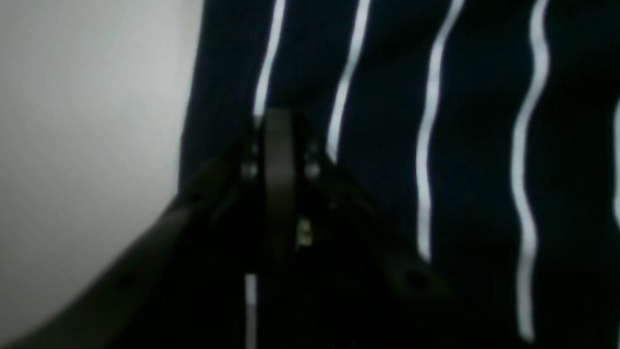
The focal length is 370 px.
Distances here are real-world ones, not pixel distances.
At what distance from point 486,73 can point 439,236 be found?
2.40 inches

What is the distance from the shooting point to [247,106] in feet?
0.411

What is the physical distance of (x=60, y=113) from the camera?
0.399 feet

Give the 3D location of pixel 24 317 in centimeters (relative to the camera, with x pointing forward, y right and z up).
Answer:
(12.1, -10.0, -5.0)

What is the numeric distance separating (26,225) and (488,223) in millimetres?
163

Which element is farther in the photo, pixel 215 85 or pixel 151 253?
pixel 215 85

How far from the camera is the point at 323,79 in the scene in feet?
0.420

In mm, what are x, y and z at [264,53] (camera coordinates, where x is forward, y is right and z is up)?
(125, -16, 42)

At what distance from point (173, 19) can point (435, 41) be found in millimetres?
93

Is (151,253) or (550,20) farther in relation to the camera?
(550,20)

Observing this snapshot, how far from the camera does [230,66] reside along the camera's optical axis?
12.3cm

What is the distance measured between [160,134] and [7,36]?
0.243 ft

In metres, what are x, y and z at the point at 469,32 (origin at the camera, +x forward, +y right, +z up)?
(0.137, 0.057, 0.052)

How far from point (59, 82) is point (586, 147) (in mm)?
192

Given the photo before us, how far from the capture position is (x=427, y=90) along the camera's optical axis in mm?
135

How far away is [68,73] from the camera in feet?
0.400

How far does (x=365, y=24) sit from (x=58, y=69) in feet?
0.365

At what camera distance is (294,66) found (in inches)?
5.02

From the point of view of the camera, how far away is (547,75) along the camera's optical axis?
13.8 cm

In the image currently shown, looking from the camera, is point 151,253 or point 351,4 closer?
point 151,253

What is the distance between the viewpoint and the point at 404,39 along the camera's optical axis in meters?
0.135
